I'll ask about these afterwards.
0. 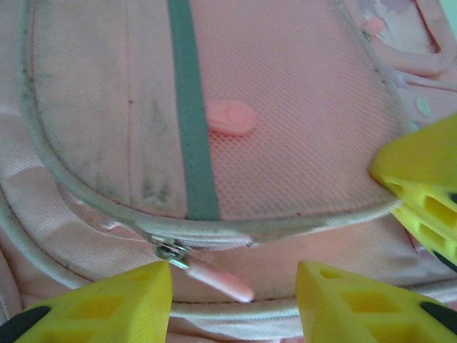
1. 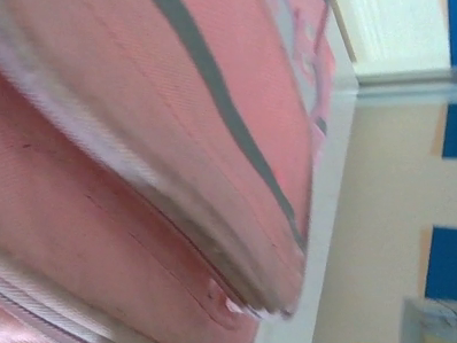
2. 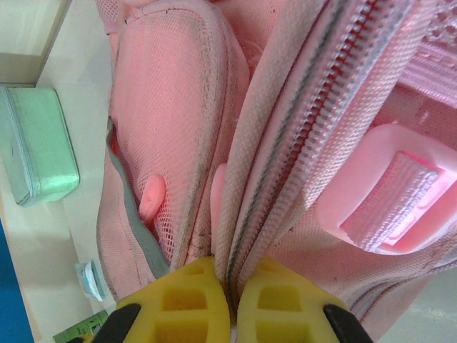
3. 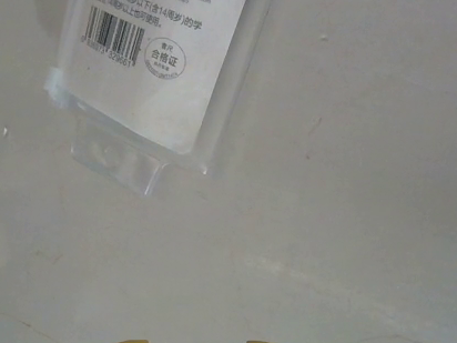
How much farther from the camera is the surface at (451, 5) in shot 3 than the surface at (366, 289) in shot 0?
4.9 cm
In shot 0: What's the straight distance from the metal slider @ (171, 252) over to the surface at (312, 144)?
6.5 cm
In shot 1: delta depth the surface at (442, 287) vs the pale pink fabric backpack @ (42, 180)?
55.6 cm
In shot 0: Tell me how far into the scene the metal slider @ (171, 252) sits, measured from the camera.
9.6 cm
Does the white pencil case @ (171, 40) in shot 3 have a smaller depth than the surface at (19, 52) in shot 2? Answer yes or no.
yes
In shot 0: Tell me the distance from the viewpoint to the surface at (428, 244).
10.3 cm
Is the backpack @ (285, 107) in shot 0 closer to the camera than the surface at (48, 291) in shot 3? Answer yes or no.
yes
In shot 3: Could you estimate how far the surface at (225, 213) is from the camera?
16.0 cm
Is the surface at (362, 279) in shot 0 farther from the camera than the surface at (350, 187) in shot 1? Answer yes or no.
no
